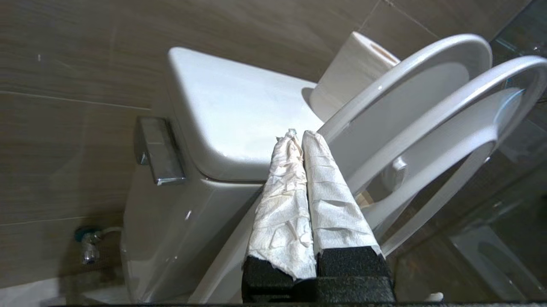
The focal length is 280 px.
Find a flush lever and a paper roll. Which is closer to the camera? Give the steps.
Flush lever: pixel (155, 149), depth ≈ 24.6 cm
Paper roll: pixel (350, 72), depth ≈ 31.8 cm
Comparison: 24.6 < 31.8
Answer: flush lever
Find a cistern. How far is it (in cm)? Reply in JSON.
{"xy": [230, 111], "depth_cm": 26.9}
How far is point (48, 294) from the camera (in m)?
0.699
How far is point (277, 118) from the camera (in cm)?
30.6
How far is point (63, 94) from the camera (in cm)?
37.7
